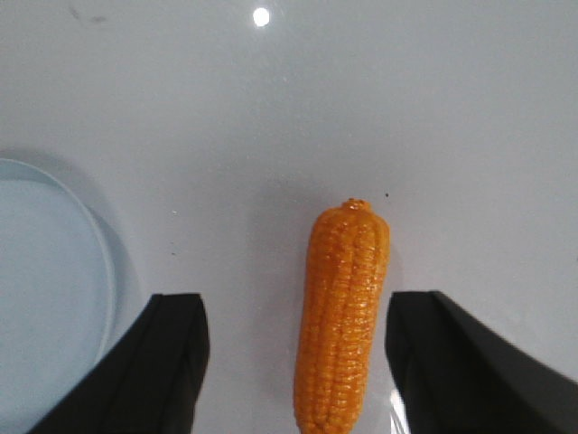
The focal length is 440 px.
Query: Given the point at x=554, y=156 and the point at x=116, y=32, return the one closer to the camera.
Result: point at x=554, y=156
Query: Given the point at x=420, y=410 and the point at x=543, y=77, return the one closer to the camera.
Result: point at x=420, y=410
Query: Given the point at x=115, y=34 and the point at x=150, y=364, return the one closer to the camera.
Result: point at x=150, y=364
Query: How long would a straight line from the point at x=543, y=77 to the point at x=150, y=364 be (cm)? Digits only.
Result: 27.5
Query: Tell me the distance from the camera to the point at x=81, y=48. (in cm) Digits only.
Result: 31.5
Query: how far between the point at x=116, y=32 and the point at x=115, y=34
(in cm) Digits only.
Result: 0.2
